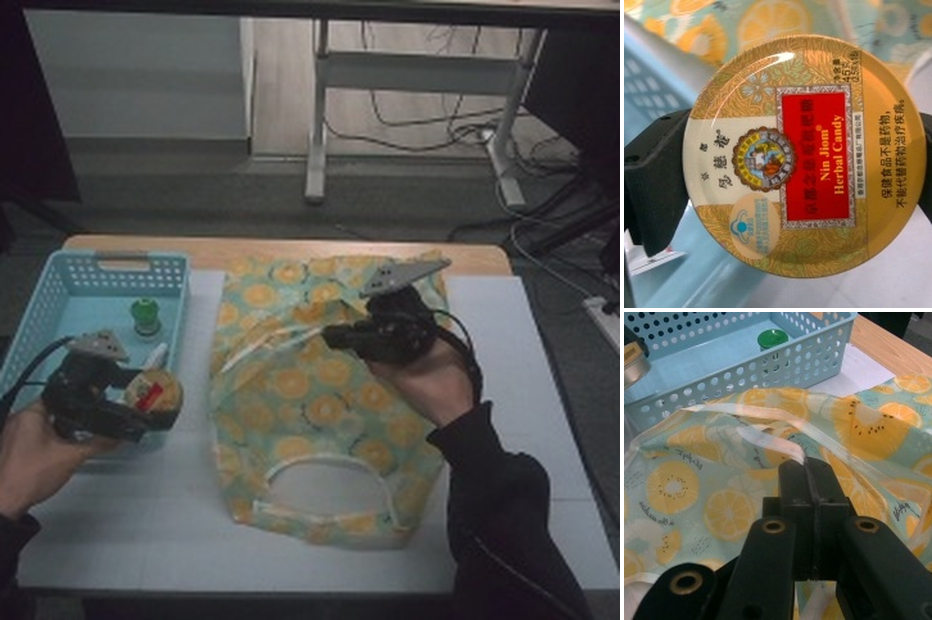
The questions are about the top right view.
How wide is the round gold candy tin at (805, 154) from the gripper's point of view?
About 6.3 centimetres
